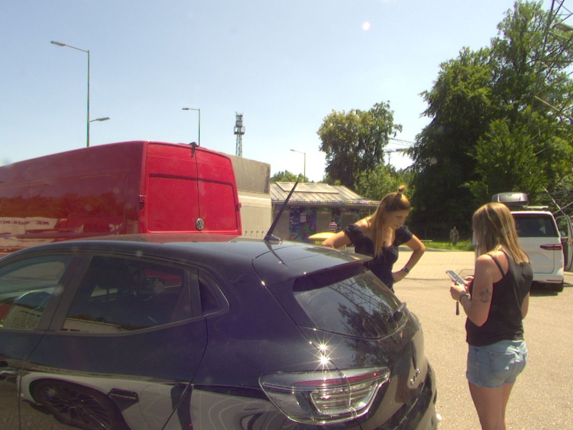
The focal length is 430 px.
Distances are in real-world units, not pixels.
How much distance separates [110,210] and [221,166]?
1.60 meters

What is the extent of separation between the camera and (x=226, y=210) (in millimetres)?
5957

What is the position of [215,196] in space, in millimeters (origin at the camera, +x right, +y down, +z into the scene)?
(-959, -242, 5763)

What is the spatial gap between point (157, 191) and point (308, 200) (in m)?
23.4

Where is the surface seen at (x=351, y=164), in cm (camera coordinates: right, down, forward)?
(977, -728, 6571)

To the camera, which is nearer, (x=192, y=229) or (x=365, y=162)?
(x=192, y=229)

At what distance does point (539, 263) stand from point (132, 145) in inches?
170

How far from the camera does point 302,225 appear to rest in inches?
1167

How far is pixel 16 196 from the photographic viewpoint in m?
6.47

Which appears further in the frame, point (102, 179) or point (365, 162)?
point (365, 162)

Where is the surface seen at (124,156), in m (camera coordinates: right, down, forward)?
(-1.93, -0.67, 5.06)

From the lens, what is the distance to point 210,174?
5.72 metres

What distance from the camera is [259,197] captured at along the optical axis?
30.3ft

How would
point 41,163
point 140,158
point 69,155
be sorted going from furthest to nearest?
point 41,163 > point 69,155 > point 140,158

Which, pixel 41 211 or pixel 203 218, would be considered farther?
pixel 41 211

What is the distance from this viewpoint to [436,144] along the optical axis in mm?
49322

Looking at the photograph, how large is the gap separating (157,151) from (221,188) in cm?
111

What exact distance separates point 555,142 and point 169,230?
5781 cm

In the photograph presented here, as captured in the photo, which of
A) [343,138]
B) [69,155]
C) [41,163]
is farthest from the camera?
[343,138]

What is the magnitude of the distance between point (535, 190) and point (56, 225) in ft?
108

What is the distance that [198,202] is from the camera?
5491 millimetres

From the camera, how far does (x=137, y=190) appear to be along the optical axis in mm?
4874

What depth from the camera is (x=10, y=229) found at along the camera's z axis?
648 cm
